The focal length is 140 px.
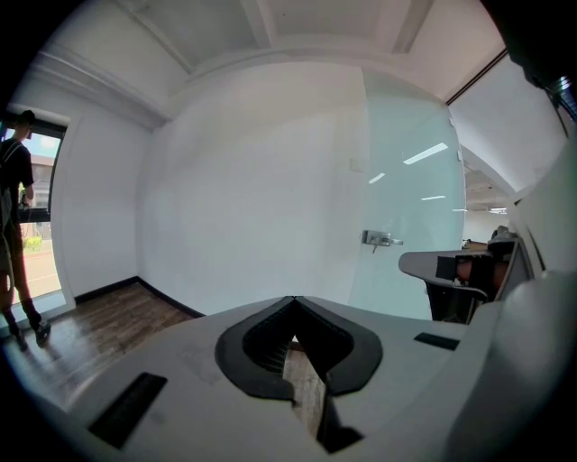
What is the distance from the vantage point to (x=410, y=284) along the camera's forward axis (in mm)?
678

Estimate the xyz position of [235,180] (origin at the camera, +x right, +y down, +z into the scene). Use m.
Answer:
(-0.377, -0.338, 0.861)

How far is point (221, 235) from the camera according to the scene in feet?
2.95

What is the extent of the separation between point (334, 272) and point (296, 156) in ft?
2.50

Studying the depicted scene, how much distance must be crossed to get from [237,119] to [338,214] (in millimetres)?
1024

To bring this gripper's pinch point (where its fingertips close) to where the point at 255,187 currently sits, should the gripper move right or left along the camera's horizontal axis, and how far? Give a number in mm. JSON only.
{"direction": "left", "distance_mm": 238}

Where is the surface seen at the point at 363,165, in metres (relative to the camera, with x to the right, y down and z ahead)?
(0.438, -0.393, 0.723)

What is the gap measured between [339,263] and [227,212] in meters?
0.80

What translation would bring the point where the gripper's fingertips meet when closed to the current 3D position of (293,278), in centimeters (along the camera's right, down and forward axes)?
(0.6, 25.3, 73.4)

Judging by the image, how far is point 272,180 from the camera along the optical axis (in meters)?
0.83

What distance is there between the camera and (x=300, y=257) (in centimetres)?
83.0

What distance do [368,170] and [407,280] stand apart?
0.73 metres

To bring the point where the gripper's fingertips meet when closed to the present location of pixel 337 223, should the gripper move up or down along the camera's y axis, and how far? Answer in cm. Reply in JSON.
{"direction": "up", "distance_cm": 9.6}

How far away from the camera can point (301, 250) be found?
0.82 metres

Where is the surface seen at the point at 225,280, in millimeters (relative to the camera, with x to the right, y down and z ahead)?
(-482, 367, 918)

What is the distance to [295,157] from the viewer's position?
2.613 ft

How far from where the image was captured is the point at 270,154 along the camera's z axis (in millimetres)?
817

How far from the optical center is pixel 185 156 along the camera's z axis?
91.8 centimetres

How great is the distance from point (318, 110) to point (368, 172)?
1.831 ft

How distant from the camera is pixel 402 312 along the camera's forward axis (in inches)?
27.24

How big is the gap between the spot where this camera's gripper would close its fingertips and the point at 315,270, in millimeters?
750

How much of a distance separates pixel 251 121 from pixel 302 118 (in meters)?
0.38
